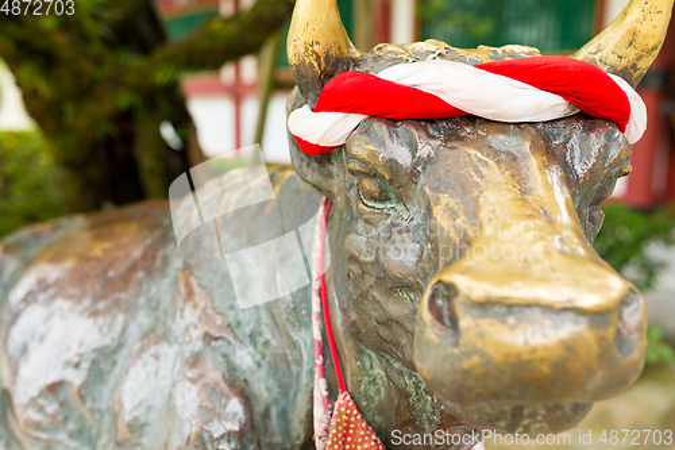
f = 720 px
the red and white cloth at pixel (467, 97) size along longest axis = 0.340 metres
